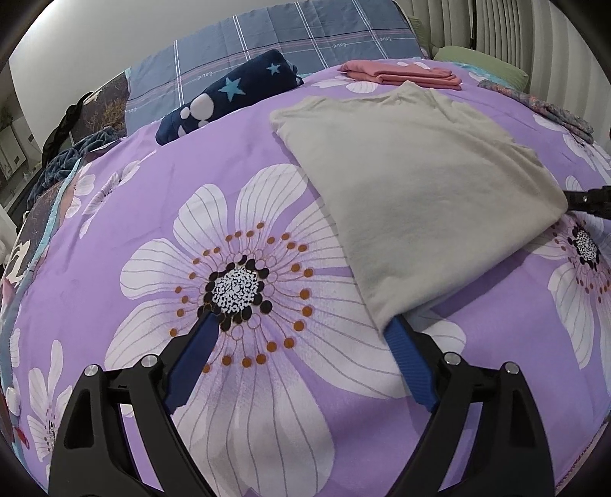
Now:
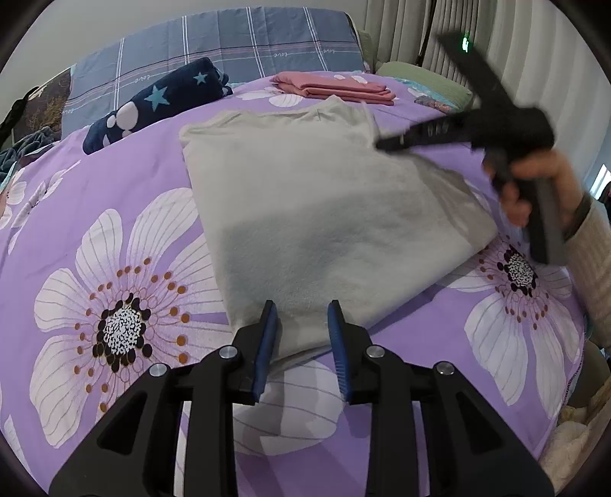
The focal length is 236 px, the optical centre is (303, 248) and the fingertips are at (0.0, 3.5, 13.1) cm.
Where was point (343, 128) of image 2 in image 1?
[426, 110]
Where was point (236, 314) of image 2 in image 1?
[357, 268]
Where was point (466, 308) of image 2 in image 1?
[548, 271]
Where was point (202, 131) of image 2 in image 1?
[293, 114]
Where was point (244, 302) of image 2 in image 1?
[364, 257]
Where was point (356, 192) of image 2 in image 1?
[448, 163]
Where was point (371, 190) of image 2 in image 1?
[461, 162]
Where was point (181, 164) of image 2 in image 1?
[276, 144]
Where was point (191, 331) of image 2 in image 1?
[315, 284]
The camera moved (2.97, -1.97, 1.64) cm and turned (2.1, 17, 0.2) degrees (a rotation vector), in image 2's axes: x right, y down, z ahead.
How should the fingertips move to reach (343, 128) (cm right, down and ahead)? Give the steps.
In image 1: (426, 110)
Lens distortion: too large to triangulate
Depth ≈ 24.8 cm
Right of the camera ≈ 4.8 cm
Down from the camera ≈ -14.1 cm
Offset = (right, down, depth) − fingertips = (4.8, -14.1, 24.8) − (0.0, 3.5, 13.1) = (4.8, -17.6, 11.7) cm
Between the fingers? no
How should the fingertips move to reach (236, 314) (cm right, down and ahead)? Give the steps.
In image 1: (357, 268)
Lens distortion: too large to triangulate
Depth ≈ 11.4 cm
Right of the camera ≈ -3.4 cm
Down from the camera ≈ 3.4 cm
Offset = (right, down, depth) − fingertips = (-3.4, 3.4, 11.4) − (0.0, 3.5, 13.1) = (-3.4, -0.1, -1.7) cm
Between the fingers? maybe
